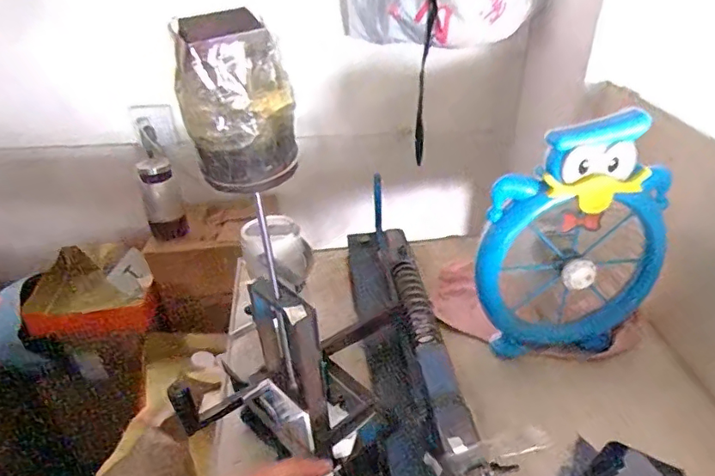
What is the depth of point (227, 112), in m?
0.262
